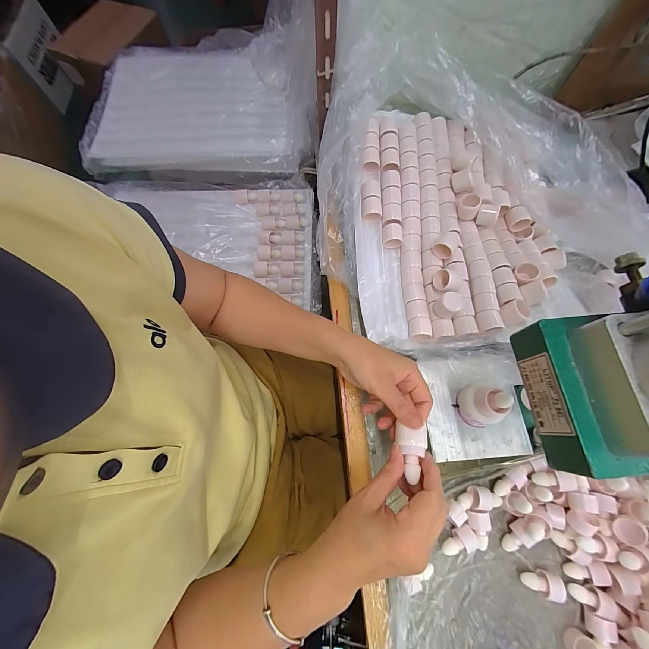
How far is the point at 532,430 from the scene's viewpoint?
1.214 ft

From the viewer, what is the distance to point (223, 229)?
0.605 meters

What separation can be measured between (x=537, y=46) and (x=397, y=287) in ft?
1.590

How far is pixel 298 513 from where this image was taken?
41.8 centimetres

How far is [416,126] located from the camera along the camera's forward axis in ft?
1.580

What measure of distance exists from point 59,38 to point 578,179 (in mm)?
2321

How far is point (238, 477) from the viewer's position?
327mm

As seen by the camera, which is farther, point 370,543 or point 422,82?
point 422,82

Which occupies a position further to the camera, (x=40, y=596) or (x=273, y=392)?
(x=273, y=392)

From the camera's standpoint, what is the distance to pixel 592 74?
1.661ft

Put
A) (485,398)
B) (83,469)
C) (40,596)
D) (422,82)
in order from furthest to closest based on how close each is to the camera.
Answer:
(422,82)
(485,398)
(83,469)
(40,596)

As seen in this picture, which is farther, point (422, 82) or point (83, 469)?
point (422, 82)

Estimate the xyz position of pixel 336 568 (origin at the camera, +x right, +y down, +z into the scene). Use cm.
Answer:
(1.0, 19.9, 23.5)

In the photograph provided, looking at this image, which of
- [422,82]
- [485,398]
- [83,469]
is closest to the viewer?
[83,469]

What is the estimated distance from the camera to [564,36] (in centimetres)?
47.4

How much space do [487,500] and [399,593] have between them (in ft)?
0.479

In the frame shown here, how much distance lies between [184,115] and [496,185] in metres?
0.674

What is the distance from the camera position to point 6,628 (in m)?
0.129

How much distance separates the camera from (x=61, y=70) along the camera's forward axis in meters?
1.430

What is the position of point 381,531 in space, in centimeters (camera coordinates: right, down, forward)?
(4.5, 16.3, 22.8)

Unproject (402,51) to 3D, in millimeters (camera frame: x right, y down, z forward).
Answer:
(113, -397, 419)

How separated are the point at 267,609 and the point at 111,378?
0.236 m

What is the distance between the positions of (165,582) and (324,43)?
0.620m
